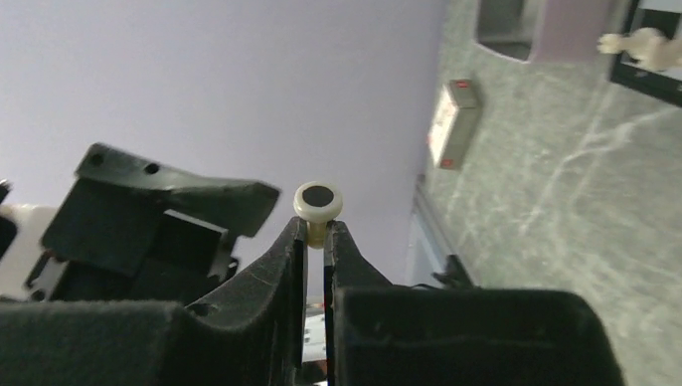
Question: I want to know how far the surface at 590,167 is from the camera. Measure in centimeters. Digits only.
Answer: 33.1

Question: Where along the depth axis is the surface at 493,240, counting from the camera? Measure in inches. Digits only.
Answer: 19.9

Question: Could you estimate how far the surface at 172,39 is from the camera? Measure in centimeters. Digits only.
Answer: 62.3

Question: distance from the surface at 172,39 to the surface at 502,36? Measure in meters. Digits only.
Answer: 0.464

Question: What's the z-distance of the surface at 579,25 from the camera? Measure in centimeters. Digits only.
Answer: 30.1

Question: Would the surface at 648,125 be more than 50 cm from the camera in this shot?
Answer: No.

